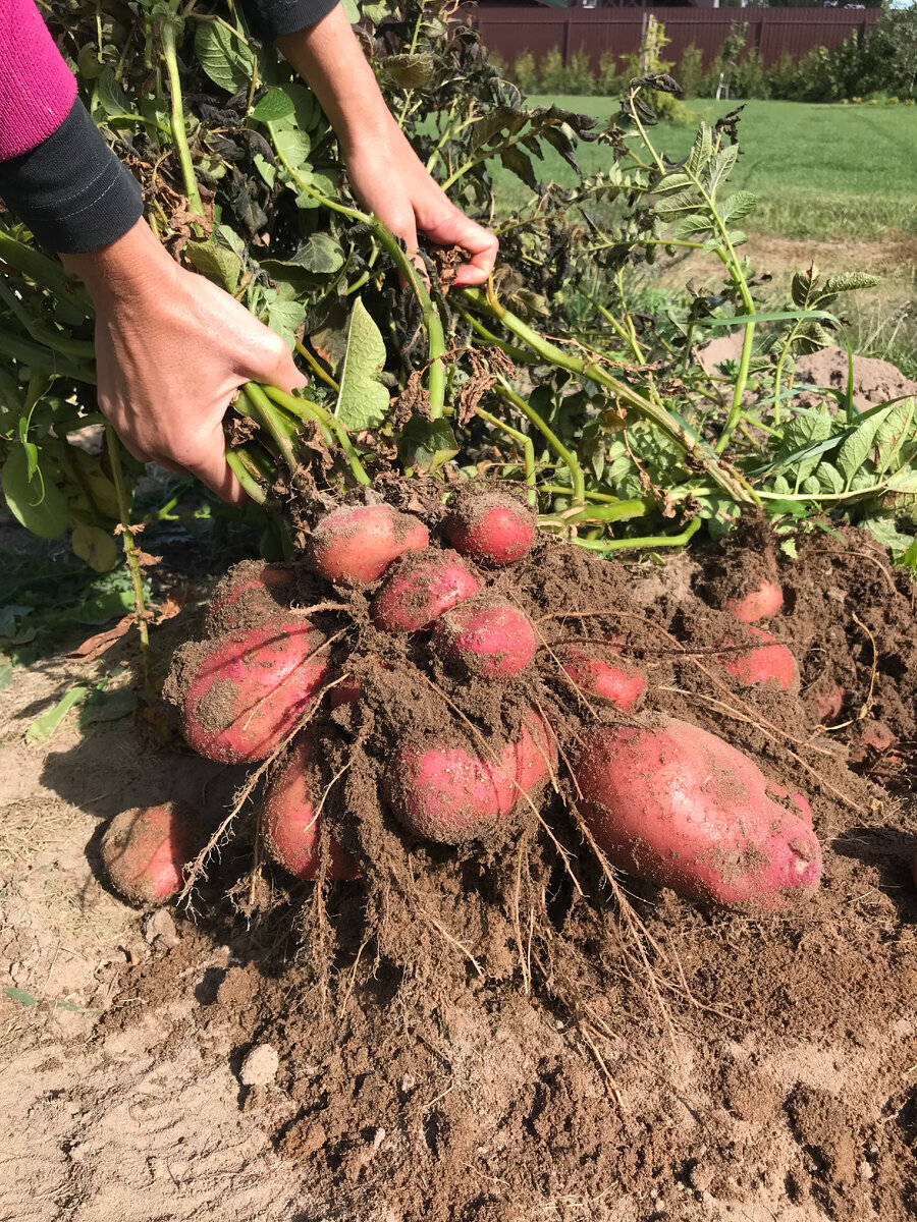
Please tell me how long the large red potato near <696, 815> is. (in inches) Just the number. 4.6
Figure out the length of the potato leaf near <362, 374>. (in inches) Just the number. 2.7
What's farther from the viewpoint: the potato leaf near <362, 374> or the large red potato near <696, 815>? potato leaf
